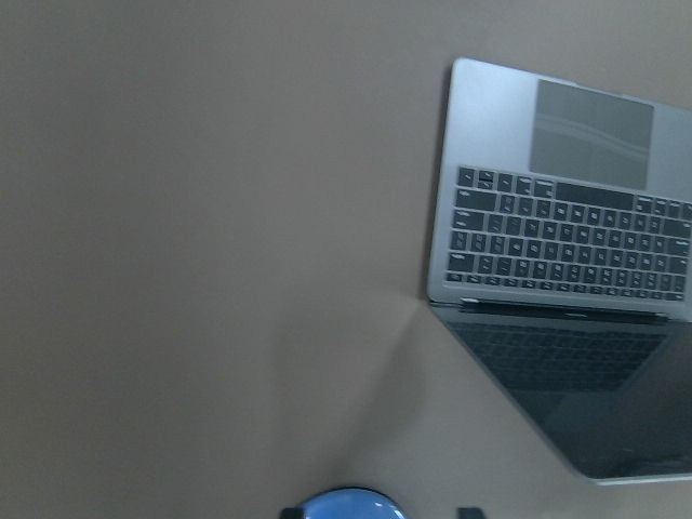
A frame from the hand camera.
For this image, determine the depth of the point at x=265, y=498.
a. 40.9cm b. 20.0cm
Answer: a.
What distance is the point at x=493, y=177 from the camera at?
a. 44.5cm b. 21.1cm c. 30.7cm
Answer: a.
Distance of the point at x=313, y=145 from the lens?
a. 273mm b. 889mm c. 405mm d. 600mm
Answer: c.
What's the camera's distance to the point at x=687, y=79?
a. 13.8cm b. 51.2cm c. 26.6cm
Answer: b.
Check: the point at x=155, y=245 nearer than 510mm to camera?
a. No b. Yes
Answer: b.
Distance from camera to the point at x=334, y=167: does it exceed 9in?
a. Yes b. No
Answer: a.
